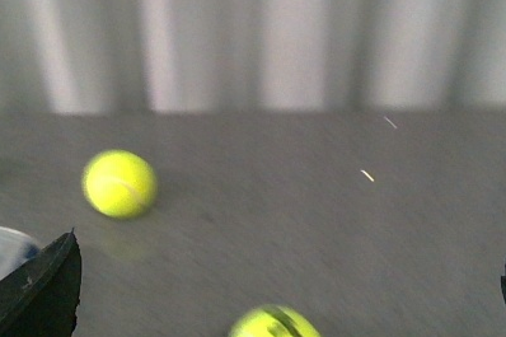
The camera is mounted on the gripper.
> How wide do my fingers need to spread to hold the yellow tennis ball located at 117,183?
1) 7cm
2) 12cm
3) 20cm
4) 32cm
1
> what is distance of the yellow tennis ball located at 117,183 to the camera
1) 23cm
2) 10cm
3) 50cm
3
